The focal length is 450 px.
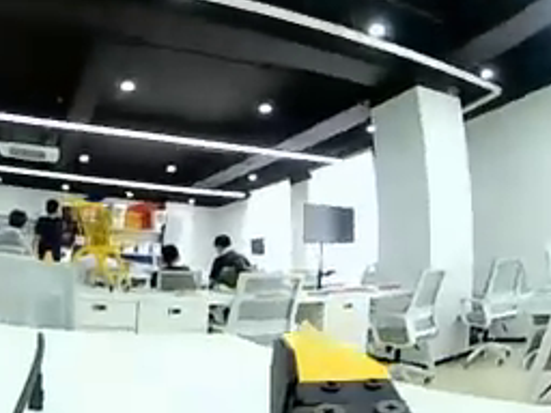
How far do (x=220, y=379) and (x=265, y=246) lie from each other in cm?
525.8

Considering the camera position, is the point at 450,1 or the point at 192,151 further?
the point at 192,151

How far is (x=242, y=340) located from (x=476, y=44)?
3.848 metres

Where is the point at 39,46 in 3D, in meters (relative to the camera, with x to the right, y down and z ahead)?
(-2.104, -1.452, 3.540)

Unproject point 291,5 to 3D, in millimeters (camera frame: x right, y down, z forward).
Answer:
(196, -1554, 3377)

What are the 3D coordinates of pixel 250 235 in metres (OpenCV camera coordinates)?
(-0.307, 0.367, 5.823)

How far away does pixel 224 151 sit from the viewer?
5.543 meters

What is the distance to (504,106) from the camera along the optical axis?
15.668 feet

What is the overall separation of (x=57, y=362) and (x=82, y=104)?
480.6cm

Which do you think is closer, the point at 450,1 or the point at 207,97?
the point at 450,1

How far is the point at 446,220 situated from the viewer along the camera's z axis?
13.429ft

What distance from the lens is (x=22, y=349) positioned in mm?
665

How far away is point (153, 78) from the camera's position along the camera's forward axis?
4.393 m

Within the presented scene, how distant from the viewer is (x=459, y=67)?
4.120 meters

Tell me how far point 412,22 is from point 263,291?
2.595 metres

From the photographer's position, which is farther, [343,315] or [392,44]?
[392,44]

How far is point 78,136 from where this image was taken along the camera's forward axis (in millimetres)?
4725

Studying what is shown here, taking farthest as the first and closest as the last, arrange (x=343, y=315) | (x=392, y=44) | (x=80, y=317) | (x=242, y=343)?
(x=392, y=44) → (x=343, y=315) → (x=80, y=317) → (x=242, y=343)

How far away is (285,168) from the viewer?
19.878 feet

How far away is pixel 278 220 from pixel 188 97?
2.065m

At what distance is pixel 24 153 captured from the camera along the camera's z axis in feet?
14.561

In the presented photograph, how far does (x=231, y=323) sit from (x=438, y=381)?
1856mm

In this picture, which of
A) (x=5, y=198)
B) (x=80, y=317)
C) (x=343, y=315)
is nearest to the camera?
(x=80, y=317)
